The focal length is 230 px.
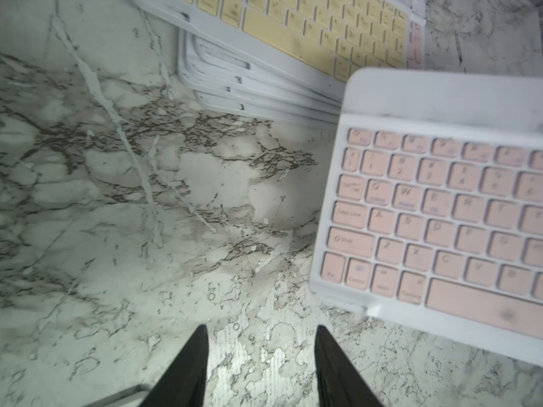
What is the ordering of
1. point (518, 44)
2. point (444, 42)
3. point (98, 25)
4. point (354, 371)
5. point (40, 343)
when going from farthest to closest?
1. point (518, 44)
2. point (444, 42)
3. point (98, 25)
4. point (40, 343)
5. point (354, 371)

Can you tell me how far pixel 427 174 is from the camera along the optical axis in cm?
14.2

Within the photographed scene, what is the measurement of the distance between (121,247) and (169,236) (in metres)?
0.029

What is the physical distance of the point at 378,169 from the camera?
147mm

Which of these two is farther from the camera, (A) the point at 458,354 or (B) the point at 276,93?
(A) the point at 458,354

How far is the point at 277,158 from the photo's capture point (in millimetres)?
200

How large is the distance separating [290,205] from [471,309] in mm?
127

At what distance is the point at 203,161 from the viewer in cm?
17.2

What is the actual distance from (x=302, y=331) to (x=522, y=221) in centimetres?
15.8

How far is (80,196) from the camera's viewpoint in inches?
5.30

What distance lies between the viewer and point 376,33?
22.1cm

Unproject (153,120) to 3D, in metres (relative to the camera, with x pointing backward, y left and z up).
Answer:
(-0.158, 0.084, 0.055)

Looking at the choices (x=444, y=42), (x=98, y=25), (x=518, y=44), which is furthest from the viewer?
(x=518, y=44)

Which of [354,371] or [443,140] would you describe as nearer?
[354,371]

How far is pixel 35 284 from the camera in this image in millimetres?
121

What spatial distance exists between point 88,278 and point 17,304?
3.4 centimetres

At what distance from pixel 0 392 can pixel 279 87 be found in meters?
0.251

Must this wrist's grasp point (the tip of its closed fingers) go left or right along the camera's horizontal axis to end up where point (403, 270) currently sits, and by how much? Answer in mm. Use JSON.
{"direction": "right", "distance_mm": 83}

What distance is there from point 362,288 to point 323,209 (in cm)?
5.0

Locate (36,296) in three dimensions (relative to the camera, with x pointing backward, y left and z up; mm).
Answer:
(-121, 134, -49)

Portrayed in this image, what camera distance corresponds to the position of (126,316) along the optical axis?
0.140m

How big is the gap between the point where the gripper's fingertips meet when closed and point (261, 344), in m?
0.101

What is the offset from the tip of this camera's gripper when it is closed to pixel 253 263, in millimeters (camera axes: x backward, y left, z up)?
(-88, 9, 7)

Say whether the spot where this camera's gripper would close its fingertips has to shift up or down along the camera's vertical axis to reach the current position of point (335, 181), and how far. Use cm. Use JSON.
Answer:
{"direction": "up", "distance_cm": 6.5}

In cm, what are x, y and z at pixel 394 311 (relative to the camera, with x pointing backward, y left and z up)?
(-13.7, -7.1, -5.9)

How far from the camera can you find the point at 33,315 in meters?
0.119
